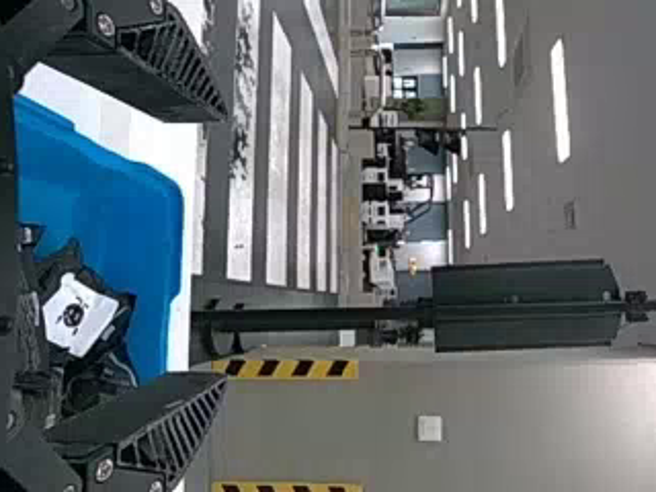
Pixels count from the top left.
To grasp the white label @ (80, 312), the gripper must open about 2 inches.
